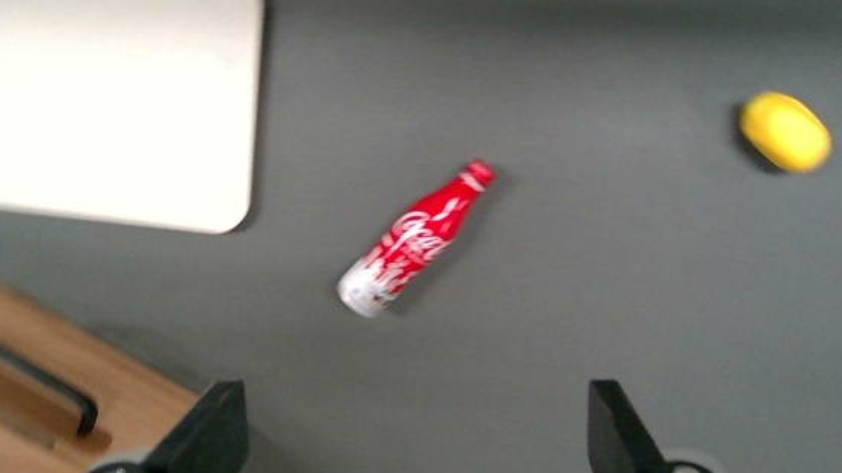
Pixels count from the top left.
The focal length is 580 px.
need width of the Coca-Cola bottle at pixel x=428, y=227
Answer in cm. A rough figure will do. 5
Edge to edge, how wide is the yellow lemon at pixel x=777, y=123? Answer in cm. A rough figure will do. 5
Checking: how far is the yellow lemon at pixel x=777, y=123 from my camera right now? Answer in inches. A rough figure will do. 21
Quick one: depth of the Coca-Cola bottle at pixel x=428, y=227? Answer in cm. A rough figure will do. 56
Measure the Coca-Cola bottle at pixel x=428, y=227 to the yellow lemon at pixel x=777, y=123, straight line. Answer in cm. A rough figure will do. 33
